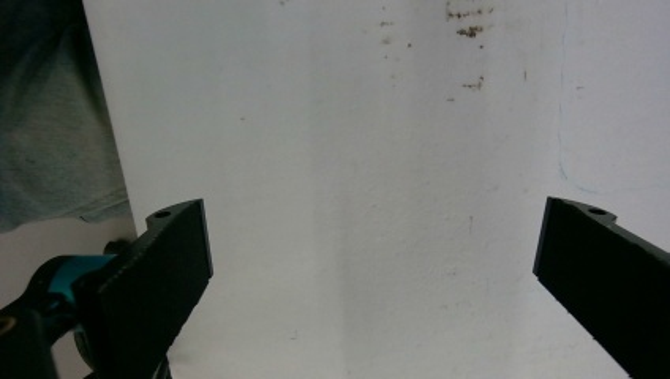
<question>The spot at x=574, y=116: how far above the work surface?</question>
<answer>0.0 in</answer>
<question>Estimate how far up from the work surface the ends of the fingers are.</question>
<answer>4.9 in</answer>
